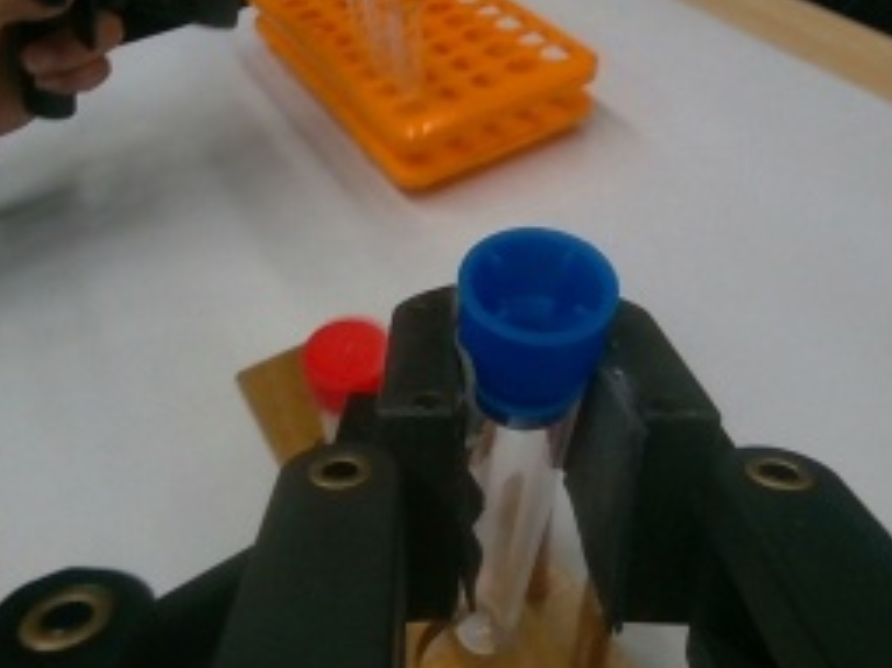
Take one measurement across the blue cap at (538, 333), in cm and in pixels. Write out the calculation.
Actual span ~ 2.2 cm
Edges: (538, 229), (538, 421)
Span in the image = 421 - 229 = 192 px
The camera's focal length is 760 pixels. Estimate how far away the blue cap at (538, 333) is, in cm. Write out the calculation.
Distance = focal length * actual span / span in the image = 760 * 2.2 / 192 = 8.7 cm
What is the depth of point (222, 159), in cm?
45.0
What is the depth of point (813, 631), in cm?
5.3
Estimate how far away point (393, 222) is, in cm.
39.7
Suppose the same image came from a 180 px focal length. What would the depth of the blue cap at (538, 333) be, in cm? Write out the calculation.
Distance = focal length * actual span / span in the image = 180 * 2.2 / 192 = 2.1 cm
